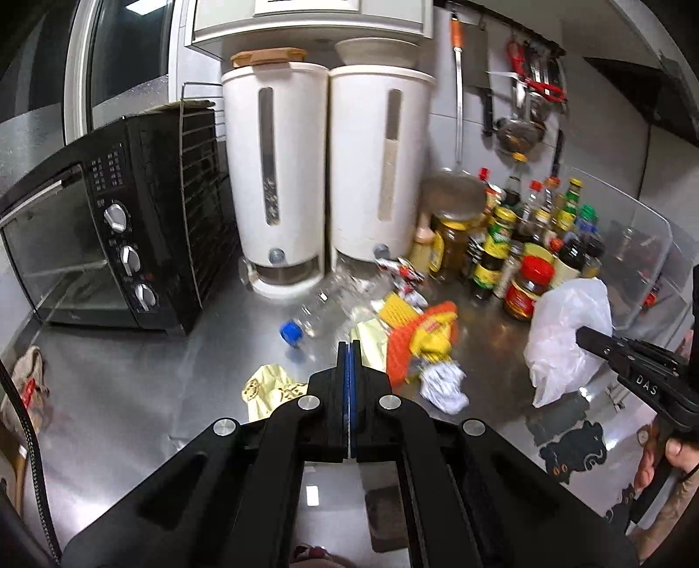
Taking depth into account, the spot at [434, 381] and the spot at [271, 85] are 425 mm apart.
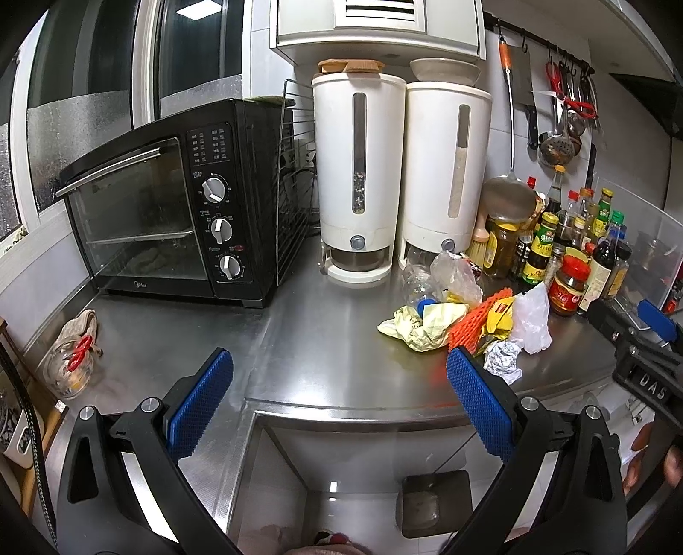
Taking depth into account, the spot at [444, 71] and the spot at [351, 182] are 263 mm apart.
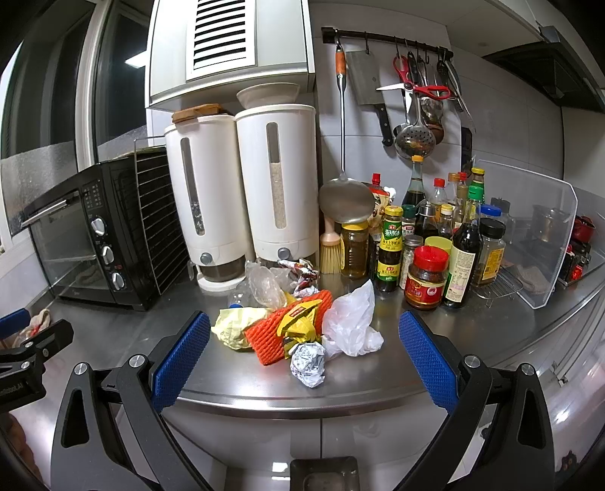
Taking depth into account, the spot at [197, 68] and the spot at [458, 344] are 800 mm apart.
